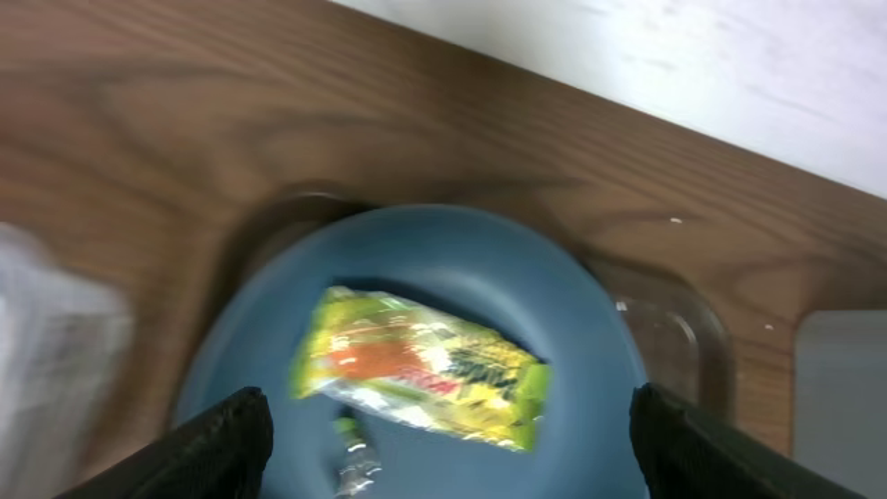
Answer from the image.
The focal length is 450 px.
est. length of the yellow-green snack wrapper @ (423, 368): 122 mm
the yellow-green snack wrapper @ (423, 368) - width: 54 mm
